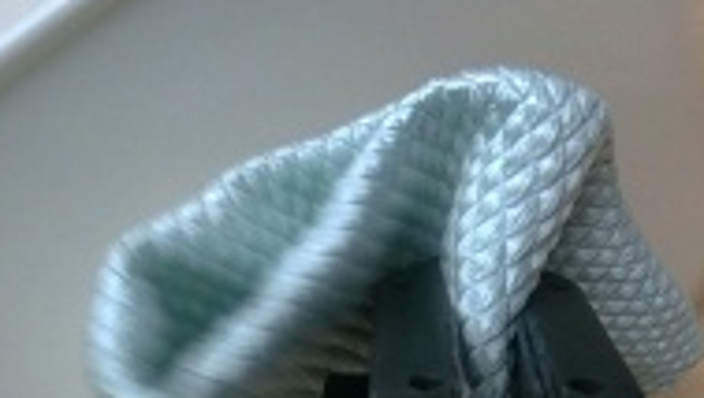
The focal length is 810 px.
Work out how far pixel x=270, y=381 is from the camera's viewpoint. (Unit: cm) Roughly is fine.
9
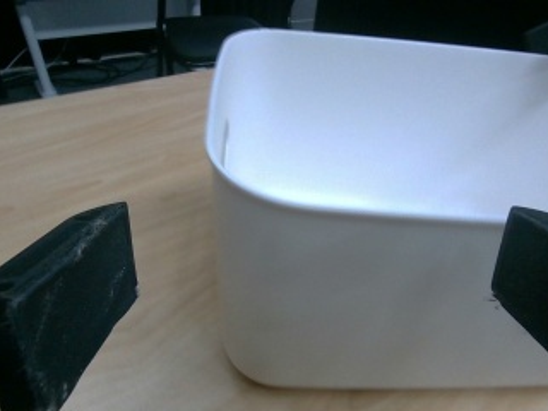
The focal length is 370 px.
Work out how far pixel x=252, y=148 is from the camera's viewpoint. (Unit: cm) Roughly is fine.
28
